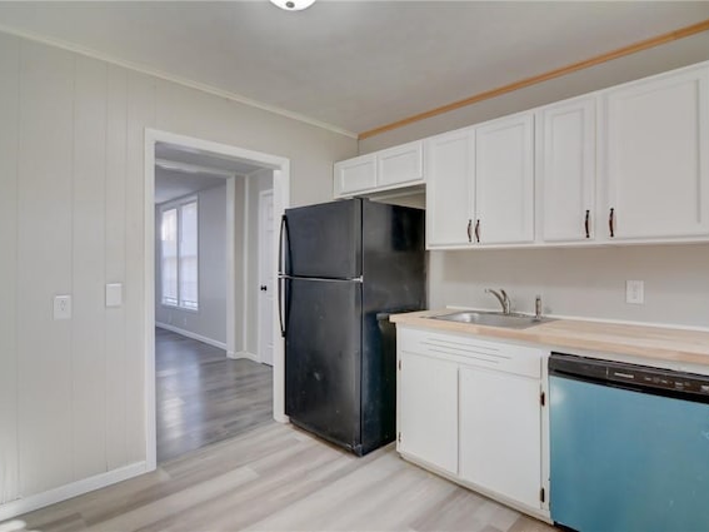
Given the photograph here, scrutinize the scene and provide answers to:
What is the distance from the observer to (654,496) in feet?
5.04

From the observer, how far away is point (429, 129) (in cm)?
317

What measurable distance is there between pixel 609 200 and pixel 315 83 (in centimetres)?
198

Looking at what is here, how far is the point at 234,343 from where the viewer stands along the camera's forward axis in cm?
552

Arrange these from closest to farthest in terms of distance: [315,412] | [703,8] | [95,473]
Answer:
1. [703,8]
2. [95,473]
3. [315,412]

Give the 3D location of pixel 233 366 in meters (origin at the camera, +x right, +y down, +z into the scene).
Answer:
(-1.58, 1.31, 5.03)

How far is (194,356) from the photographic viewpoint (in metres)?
5.55

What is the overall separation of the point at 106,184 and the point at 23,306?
799mm

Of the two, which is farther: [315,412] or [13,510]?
[315,412]

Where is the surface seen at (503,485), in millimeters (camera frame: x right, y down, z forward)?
(802, 1175, 2020)

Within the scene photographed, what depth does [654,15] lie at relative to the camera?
1863 mm

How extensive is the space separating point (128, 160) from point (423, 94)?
2.06 m

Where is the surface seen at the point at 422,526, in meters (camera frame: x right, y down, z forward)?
(0.34, 1.32, 1.92)

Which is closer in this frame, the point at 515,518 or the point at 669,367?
the point at 669,367

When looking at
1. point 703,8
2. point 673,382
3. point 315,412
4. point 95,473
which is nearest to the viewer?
point 673,382

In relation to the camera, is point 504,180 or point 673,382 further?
point 504,180

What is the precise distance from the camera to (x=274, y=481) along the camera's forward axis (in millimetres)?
2347

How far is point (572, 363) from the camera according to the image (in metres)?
1.77

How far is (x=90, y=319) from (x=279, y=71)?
6.30ft

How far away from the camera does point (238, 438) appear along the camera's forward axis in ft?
9.60

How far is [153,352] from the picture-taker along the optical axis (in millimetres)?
2511

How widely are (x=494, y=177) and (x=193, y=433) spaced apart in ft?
9.58

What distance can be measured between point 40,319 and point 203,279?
4372 millimetres
